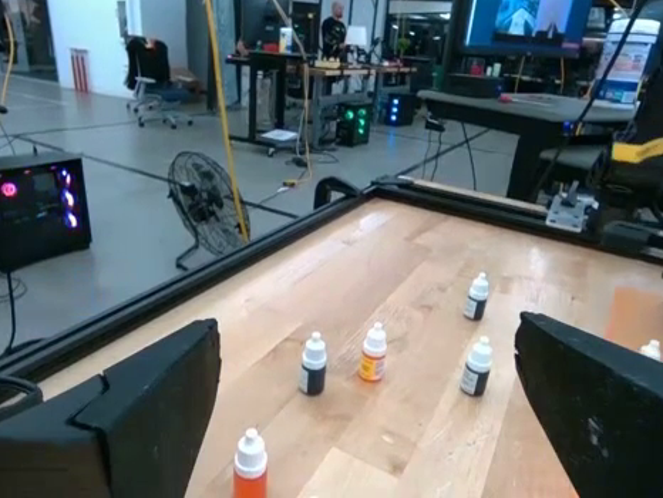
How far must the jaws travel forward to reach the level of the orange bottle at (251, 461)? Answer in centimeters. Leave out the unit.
10.1

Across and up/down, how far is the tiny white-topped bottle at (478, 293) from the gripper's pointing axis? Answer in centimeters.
right: 14.4 and down: 14.5

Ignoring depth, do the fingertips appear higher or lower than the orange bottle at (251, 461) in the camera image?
higher

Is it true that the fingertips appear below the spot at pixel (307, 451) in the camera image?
no

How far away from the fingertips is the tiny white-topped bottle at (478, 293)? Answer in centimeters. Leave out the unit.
38.0

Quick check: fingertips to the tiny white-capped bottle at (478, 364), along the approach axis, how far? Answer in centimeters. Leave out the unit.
20.6

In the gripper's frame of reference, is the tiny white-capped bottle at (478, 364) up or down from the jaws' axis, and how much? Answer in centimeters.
down: 15.1

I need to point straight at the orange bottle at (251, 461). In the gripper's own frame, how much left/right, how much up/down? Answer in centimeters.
left: 5.0 and down: 14.2

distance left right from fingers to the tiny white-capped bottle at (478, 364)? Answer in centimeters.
right: 11.0

